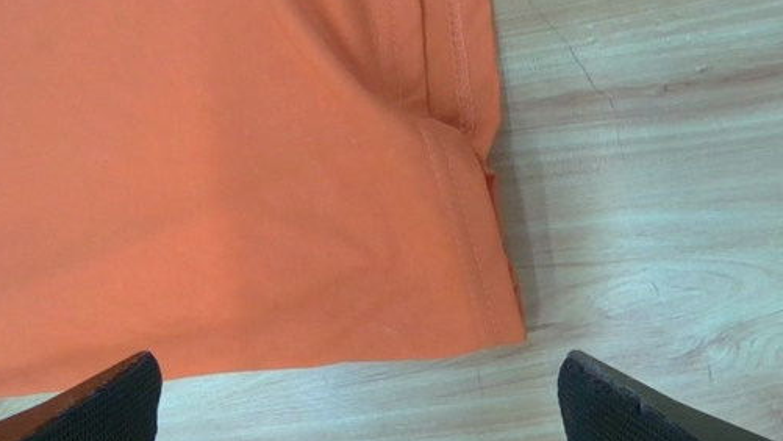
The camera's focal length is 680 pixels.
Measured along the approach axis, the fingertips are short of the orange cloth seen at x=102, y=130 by 0.18 meters.
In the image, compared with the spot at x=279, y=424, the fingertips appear higher.
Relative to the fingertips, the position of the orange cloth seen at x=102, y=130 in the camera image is higher.
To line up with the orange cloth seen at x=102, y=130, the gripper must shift left.
